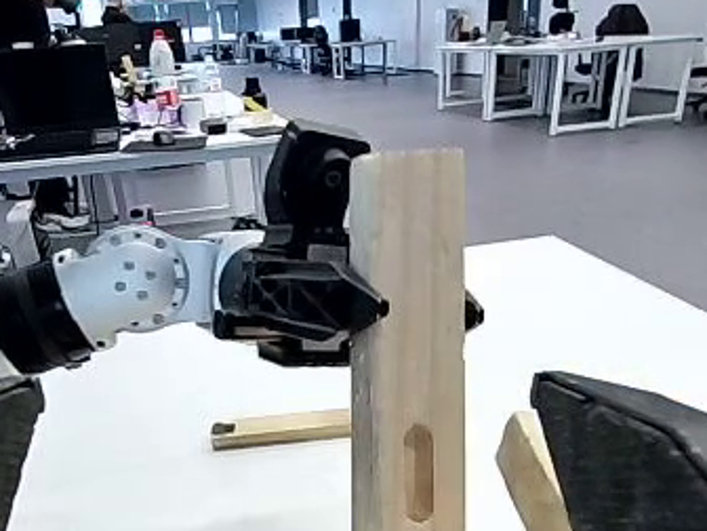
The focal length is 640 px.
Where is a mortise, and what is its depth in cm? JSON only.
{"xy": [419, 447], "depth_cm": 20.6}
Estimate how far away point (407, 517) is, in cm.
20.5
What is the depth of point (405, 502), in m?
0.205
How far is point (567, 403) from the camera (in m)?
0.090
